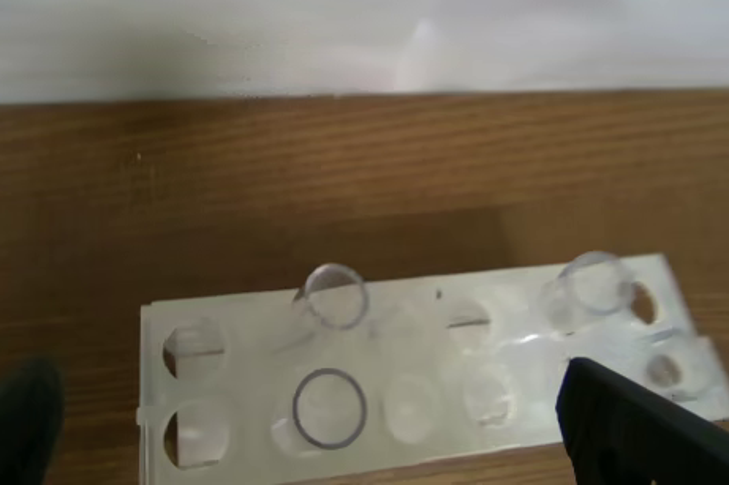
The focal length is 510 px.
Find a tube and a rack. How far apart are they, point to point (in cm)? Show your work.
Tube: pixel (590, 283), depth: about 16.7 cm
Rack: pixel (427, 375), depth: about 15.7 cm
Gap in the image plane: about 6.2 cm
Depth gap = 16.7 - 15.7 = 1.0 cm
Total distance = sqrt(gap in the image plane^2 + depth gap^2) = sqrt(6.2^2 + 1.0^2) = 6.3 cm
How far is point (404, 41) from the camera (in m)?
0.275
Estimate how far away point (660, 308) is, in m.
0.175
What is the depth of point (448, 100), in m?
0.317
